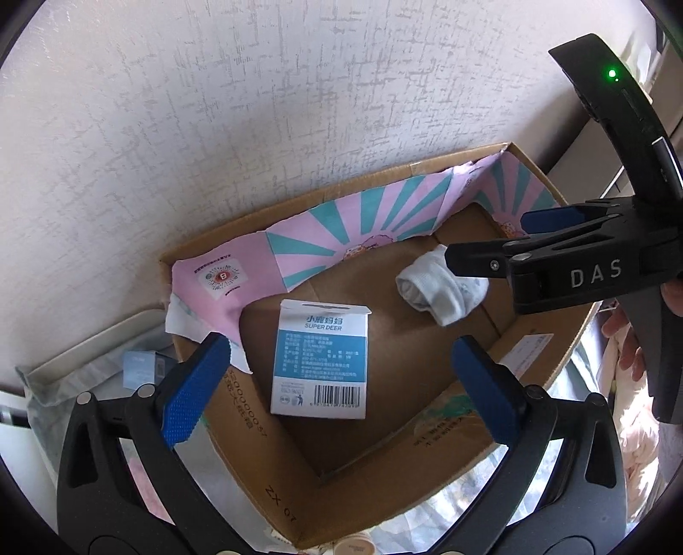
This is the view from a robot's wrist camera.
> What distance separates the surface at (484,308) from the surface at (450,381)?
A) 5.5cm
B) 9.1cm
B
> How far is it from the surface at (386,392) over to the surface at (431,243)?
A) 4.3cm
B) 2.2cm
C) 8.6cm
D) 17.3cm
D
> Please tell me the depth of the surface at (450,381) as seen from the camera.
A) 4.0cm
B) 22.8cm
C) 7.2cm
D) 12.8cm
B
> What distance is the surface at (484,308) from the camera at?
A) 56.5cm
B) 264.7cm
C) 122.3cm
D) 26.1cm
D
> What's the distance to the surface at (489,312) from the camera position?
A) 37.6cm
B) 54.4cm
C) 78.7cm
D) 25.9cm
D
> In this image, which is closer: the surface at (431,243) or the surface at (401,335)?
A) the surface at (401,335)
B) the surface at (431,243)
A
